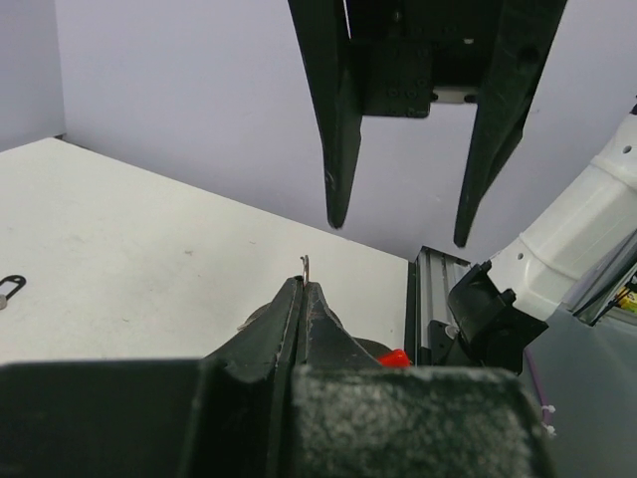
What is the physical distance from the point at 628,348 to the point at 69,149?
3.340ft

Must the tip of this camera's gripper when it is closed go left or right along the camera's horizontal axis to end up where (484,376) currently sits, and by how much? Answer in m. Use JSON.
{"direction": "right", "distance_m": 0.019}

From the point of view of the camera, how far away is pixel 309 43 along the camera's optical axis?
0.536 ft

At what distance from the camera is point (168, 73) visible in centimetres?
67.3

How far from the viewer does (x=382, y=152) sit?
660mm

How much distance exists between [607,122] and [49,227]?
79.6 cm

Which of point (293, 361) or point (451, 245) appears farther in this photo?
point (451, 245)

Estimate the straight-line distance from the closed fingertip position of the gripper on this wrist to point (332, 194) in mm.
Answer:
58

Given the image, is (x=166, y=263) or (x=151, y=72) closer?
(x=166, y=263)

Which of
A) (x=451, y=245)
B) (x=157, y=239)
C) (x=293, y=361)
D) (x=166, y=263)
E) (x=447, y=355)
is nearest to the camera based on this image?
(x=293, y=361)

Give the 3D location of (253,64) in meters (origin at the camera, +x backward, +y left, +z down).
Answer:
(-0.637, 0.103, -0.293)

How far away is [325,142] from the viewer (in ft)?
0.59

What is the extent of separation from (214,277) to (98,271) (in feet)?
0.46

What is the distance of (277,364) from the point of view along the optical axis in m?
0.07

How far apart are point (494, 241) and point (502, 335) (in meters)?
0.36

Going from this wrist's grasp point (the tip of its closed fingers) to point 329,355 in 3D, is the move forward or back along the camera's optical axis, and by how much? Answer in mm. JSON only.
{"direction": "back", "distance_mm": 70}

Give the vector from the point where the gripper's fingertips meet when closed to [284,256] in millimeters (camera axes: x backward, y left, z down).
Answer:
(-448, 44, 3)

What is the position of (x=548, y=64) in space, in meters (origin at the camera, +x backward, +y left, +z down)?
(-0.544, -0.327, -0.252)

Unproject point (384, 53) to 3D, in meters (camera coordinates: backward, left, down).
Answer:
(-0.189, -0.033, -0.092)

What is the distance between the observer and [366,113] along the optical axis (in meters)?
0.22

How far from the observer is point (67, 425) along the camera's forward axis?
1.21 inches

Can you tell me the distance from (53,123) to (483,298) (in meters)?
0.81

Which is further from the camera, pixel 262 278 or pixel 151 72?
pixel 151 72

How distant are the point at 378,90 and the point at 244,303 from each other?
1.144 ft

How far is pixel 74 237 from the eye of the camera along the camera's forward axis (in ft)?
1.68

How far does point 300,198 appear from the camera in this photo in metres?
0.73

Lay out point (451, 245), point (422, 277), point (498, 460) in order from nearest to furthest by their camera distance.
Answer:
point (498, 460)
point (422, 277)
point (451, 245)
